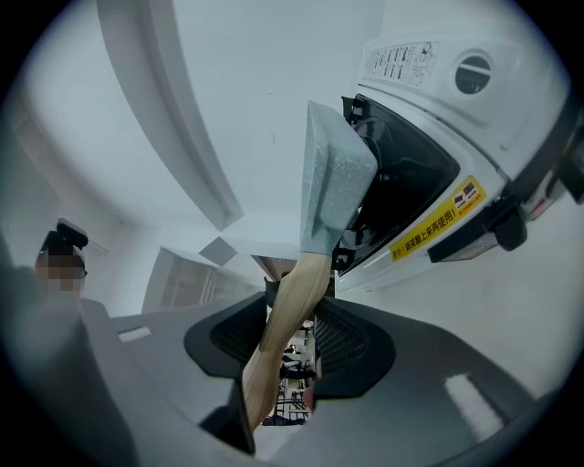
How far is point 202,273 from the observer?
3.062 metres

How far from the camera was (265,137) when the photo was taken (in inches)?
19.14

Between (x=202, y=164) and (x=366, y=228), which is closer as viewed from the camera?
(x=366, y=228)

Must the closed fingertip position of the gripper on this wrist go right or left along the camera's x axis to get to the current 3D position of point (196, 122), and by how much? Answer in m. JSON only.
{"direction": "left", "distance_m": 0.389}

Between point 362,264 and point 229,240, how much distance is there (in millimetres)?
1037

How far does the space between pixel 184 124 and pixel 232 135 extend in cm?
22.9

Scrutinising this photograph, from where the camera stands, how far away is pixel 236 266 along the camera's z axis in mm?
2386

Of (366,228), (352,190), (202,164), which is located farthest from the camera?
(202,164)

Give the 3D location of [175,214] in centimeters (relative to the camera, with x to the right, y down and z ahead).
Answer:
(-80.8, -10.0, 77.7)

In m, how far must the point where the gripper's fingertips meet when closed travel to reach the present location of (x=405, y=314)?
0.164

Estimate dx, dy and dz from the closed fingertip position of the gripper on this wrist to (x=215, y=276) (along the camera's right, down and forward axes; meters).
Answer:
(-2.144, 1.272, 3.324)

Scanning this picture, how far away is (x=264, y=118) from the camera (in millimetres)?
416

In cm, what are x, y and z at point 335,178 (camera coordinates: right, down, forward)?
(2.1, -2.5, 6.4)

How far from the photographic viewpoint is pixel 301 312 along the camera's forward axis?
7.9cm

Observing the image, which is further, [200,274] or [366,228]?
[200,274]

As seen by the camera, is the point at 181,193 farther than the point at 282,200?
No

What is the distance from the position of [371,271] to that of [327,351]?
0.279 feet

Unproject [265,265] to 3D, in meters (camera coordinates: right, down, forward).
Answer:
(-0.495, 0.648, 2.363)

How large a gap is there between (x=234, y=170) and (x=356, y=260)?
2.314ft

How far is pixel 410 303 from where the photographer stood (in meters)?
0.129

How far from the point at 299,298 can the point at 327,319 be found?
0.022 metres

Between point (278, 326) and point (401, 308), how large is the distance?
6.84 inches

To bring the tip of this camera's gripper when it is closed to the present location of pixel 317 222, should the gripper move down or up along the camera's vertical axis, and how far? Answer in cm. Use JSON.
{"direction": "up", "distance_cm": 5.8}

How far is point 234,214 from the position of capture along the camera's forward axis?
1016 mm

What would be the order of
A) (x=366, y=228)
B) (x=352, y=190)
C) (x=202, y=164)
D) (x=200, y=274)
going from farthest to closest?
(x=200, y=274), (x=202, y=164), (x=366, y=228), (x=352, y=190)

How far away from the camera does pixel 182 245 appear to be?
905 mm

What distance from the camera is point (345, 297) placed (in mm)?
343
